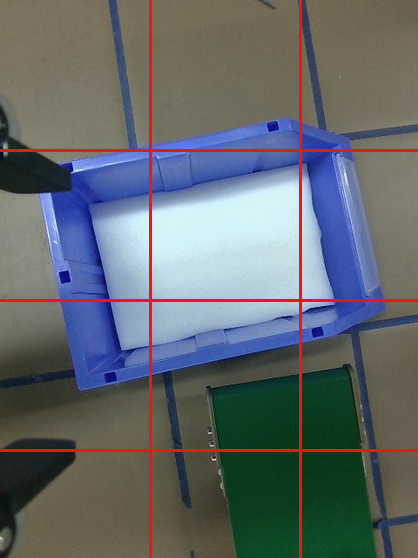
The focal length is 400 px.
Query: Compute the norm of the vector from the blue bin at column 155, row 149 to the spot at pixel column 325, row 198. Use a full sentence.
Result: Taking depth into account, the blue bin at column 155, row 149 and the spot at pixel column 325, row 198 are 8.1 inches apart.
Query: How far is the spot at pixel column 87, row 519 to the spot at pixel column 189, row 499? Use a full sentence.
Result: In the real scene, the spot at pixel column 87, row 519 and the spot at pixel column 189, row 499 are separated by 4.9 inches, point to point.
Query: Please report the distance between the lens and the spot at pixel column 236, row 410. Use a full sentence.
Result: Relative to the camera, the spot at pixel column 236, row 410 sits at a depth of 16.7 inches.
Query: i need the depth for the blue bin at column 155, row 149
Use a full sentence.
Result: The camera depth at the blue bin at column 155, row 149 is 14.4 inches.
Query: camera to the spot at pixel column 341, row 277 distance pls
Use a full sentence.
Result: From the viewpoint of this photo, the spot at pixel column 341, row 277 is 18.1 inches away.
